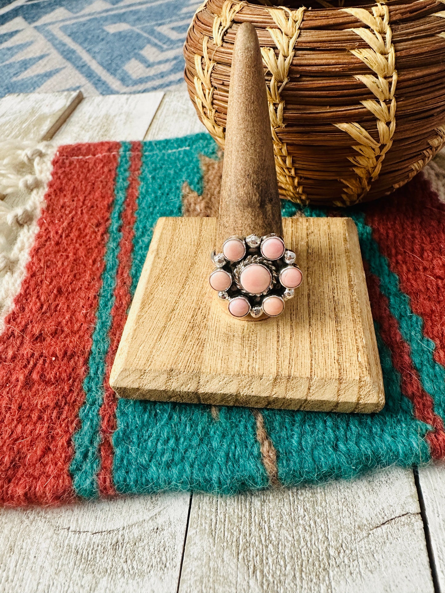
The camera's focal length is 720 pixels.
Between the silver cluster ring located at (x=254, y=274) and point (x=440, y=268), the one more in the foreground is the silver cluster ring located at (x=254, y=274).
The camera is separated from the wooden ring display cone located at (x=237, y=347) by 208 mm.
Relative to the camera, point (x=369, y=26) sits at a depth of 209 mm.
